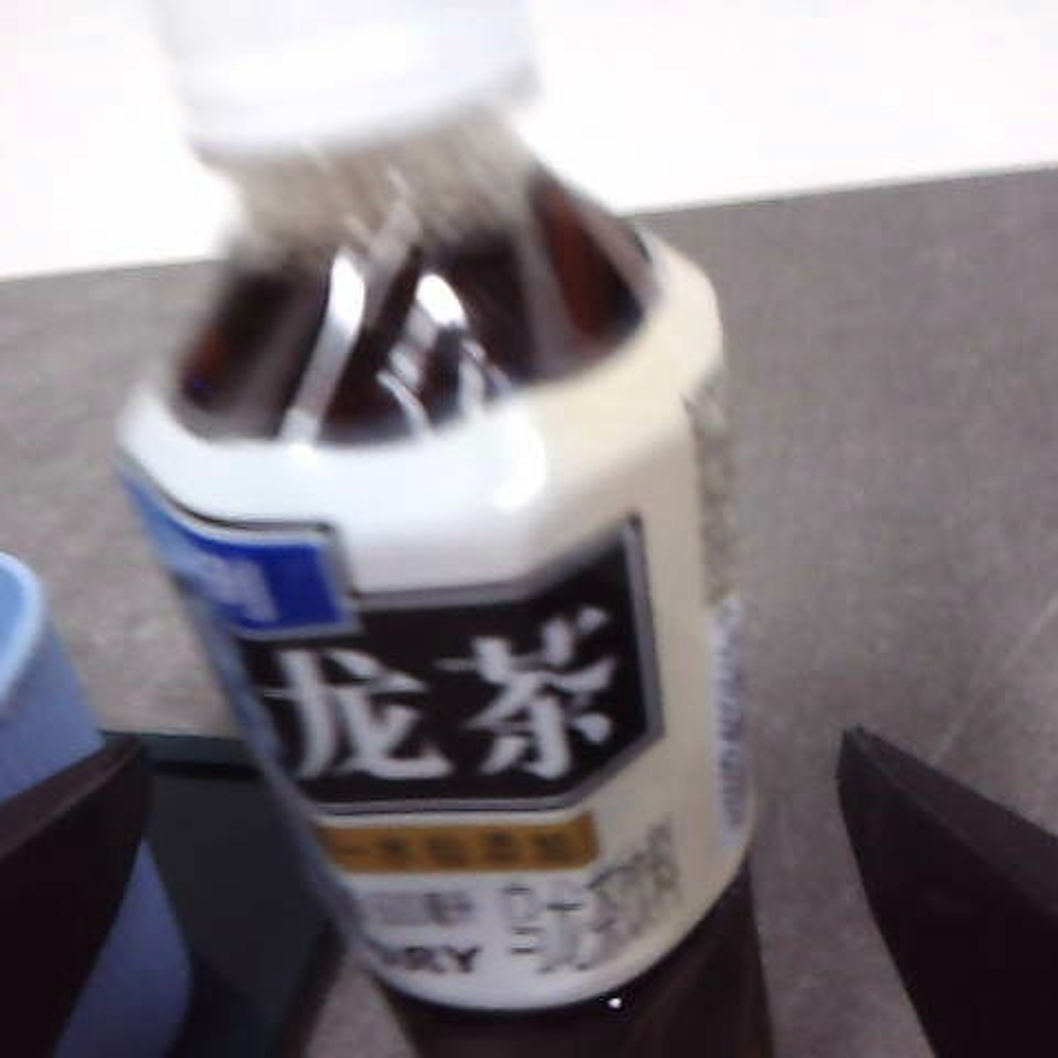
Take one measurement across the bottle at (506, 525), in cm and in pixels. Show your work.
True size ≈ 6.0 cm
Endpoints: (158, 549), (728, 510)
Size in pixels = √((728 − 158)² + (549 − 510)²) = 571 px
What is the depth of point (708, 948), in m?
0.14
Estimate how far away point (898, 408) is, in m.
0.37
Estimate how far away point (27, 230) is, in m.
0.68
